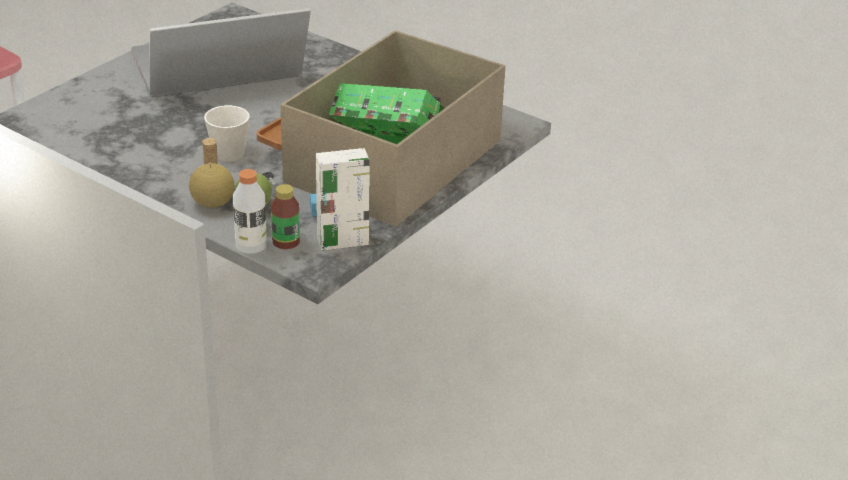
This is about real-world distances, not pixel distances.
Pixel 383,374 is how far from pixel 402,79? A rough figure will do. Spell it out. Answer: Seventy-nine centimetres.
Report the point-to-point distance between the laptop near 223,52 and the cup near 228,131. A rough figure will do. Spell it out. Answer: Twenty-seven centimetres.
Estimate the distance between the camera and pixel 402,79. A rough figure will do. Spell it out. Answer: Two hundred eighty-nine centimetres.
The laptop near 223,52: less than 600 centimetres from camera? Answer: Yep.
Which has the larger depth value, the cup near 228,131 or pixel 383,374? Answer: Pixel 383,374.
